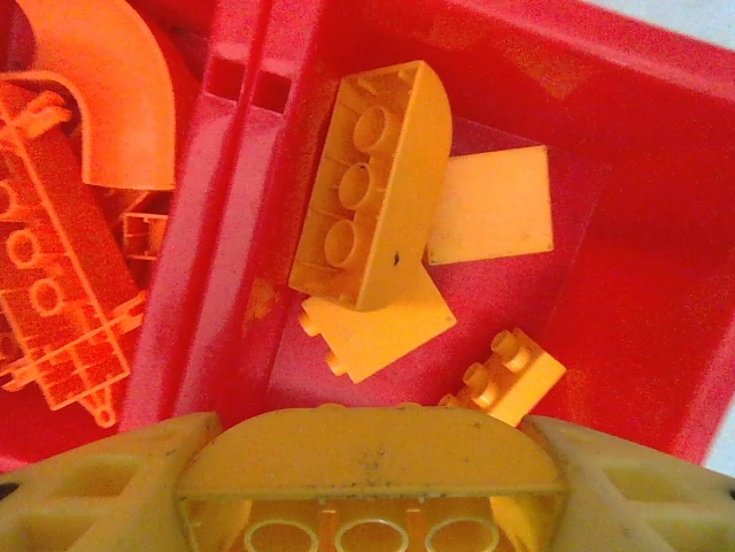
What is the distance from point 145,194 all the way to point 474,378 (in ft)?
0.43

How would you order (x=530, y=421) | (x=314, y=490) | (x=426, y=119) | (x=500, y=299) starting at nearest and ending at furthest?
(x=314, y=490)
(x=530, y=421)
(x=426, y=119)
(x=500, y=299)

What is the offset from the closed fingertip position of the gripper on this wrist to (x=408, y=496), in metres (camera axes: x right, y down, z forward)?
(0.005, -0.002, -0.029)

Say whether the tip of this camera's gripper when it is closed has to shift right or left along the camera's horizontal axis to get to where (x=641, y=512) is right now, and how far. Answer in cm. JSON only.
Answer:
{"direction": "right", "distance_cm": 3.5}

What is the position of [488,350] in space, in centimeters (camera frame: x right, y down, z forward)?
(4.7, 2.8, 17.2)

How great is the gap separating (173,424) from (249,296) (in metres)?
0.03

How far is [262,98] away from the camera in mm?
89

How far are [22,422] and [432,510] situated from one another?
5.72 inches

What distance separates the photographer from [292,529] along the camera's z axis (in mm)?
70

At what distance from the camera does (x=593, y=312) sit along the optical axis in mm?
145

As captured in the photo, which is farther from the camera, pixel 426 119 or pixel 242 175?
pixel 426 119

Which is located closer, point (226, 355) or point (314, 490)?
point (314, 490)

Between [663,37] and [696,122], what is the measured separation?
2.6 centimetres

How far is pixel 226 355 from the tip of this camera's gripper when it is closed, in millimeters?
36

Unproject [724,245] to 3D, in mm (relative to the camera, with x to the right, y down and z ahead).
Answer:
(83, -7, 104)

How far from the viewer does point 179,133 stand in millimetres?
134

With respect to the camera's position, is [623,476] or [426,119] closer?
[623,476]

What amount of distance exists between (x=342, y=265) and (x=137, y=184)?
71mm

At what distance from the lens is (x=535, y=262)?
166mm

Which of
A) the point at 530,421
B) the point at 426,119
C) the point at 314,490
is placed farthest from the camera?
the point at 426,119

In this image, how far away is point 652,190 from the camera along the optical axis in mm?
133

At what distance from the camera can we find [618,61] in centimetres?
8.7

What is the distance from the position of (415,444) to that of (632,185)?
117mm

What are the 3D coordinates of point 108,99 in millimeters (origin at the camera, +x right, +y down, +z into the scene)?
(-76, -52, 133)

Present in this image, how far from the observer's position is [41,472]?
6.7 centimetres

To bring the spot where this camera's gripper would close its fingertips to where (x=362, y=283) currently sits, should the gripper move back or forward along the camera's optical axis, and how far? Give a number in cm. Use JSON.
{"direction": "forward", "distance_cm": 1.8}

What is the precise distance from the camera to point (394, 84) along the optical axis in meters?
0.12
